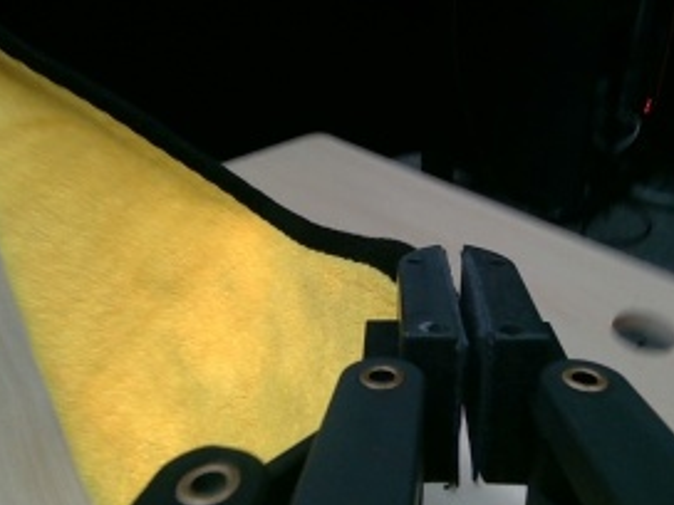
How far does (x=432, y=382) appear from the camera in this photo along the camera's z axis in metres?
0.08

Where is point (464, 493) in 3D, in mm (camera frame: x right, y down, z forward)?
(74, 140, 306)

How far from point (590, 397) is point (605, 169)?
1874 millimetres

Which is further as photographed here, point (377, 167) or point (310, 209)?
point (377, 167)

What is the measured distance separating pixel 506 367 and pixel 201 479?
41mm

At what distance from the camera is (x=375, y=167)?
70.2cm

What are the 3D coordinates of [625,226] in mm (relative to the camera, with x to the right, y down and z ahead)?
(998, -90, 1759)

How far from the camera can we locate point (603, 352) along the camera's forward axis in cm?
38.5

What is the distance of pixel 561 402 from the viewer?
6.2 cm

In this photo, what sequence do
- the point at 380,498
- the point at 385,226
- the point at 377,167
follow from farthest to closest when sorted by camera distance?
the point at 377,167 → the point at 385,226 → the point at 380,498

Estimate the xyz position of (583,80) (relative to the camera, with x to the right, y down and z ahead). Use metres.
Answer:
(0.696, -0.487, 1.446)

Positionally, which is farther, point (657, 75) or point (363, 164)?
point (657, 75)

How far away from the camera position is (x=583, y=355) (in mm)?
384

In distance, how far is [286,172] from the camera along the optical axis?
2.337 ft

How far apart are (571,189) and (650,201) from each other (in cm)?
46.6

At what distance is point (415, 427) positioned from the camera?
60mm

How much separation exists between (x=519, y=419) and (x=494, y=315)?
15mm

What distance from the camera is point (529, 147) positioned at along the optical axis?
1627 mm

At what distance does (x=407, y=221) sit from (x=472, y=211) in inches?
2.94

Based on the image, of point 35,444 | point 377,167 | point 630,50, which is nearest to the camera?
point 35,444

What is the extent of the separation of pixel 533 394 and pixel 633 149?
77.77 inches

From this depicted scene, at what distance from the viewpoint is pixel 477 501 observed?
301 mm
